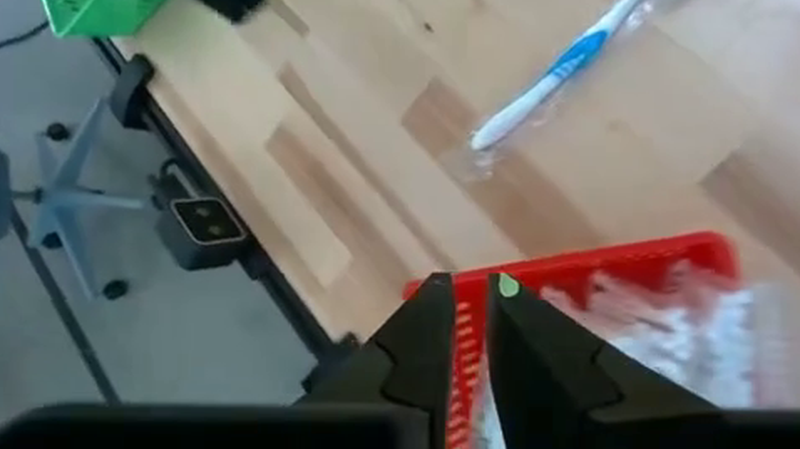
In the direction the fingers point, how far is the red basket at (636, 263) ahead of the jaws?
=> about 4.5 inches
Does the end effector need a leftward or rightward shift to align with the red basket at (636, 263)?
=> right
